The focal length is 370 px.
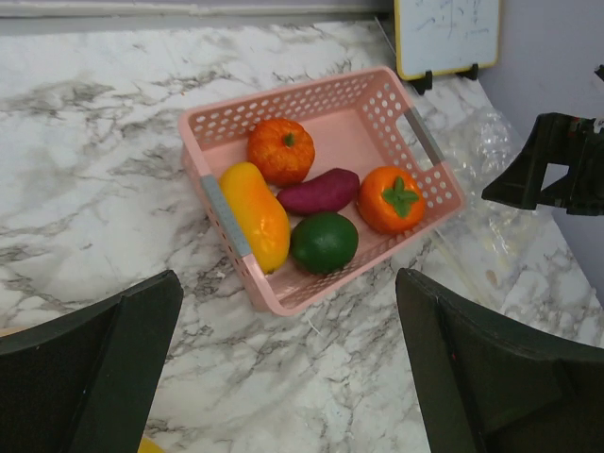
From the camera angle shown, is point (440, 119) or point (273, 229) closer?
point (273, 229)

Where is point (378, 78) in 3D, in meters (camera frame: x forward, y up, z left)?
(0.478, 0.198, -0.095)

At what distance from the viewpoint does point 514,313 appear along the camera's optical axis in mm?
579

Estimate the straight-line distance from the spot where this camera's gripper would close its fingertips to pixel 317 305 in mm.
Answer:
288

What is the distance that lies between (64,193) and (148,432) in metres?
0.23

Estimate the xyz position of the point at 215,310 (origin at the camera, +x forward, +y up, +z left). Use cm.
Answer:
(37.5, -8.1, 9.1)

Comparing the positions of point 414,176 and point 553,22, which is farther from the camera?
point 553,22

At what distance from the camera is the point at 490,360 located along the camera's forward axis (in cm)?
7.7

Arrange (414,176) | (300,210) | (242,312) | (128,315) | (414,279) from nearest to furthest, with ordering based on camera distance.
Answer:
(128,315) → (414,279) → (242,312) → (300,210) → (414,176)

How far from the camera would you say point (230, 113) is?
1.229 ft

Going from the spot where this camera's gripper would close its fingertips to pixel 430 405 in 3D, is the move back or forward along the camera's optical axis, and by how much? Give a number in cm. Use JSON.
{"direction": "back", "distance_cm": 3.5}

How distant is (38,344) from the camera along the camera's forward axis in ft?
0.24

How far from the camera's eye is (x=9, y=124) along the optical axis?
34.1 cm

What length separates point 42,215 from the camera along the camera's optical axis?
33.2cm

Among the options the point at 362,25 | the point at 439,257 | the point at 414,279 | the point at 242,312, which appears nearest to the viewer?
the point at 414,279

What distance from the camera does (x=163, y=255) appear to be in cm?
36.9

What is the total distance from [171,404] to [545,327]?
580 mm

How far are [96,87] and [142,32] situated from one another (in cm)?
9.7

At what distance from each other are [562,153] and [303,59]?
1.163 feet

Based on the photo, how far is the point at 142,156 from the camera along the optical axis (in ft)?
1.27

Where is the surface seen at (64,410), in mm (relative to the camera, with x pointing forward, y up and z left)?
(77, -37, 51)

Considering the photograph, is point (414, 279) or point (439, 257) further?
point (439, 257)

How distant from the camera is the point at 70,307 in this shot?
0.32 meters

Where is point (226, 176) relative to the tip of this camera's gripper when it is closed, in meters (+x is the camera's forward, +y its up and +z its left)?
(0.224, 0.073, 0.072)

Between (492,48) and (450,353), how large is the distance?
79.8 centimetres

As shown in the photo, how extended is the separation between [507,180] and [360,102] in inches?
8.55

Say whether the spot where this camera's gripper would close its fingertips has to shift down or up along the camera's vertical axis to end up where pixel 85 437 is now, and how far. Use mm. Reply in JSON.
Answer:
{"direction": "down", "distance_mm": 29}
